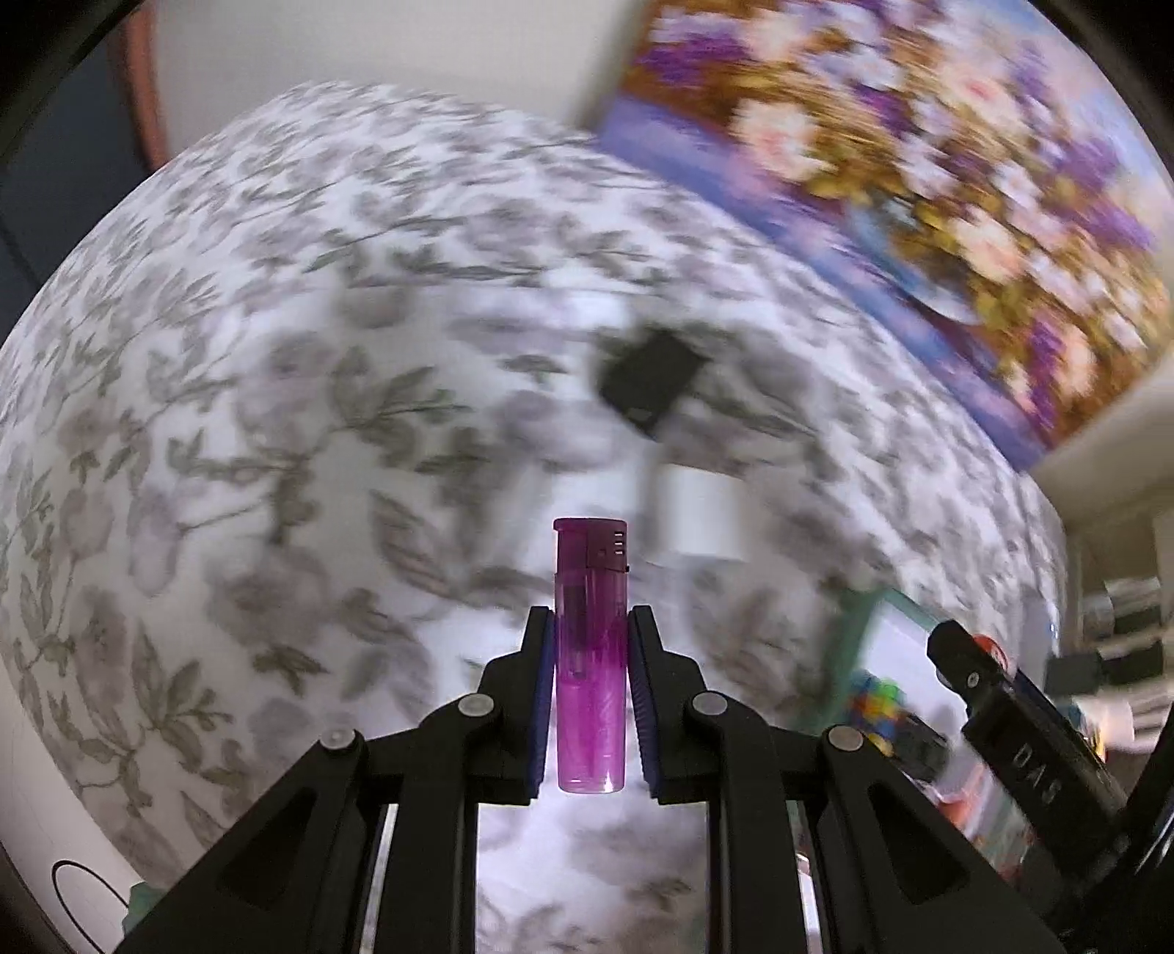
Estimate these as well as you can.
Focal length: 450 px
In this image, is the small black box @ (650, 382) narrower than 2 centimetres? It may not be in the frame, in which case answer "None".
no
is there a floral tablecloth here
yes
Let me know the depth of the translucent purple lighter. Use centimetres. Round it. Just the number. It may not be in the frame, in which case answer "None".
12
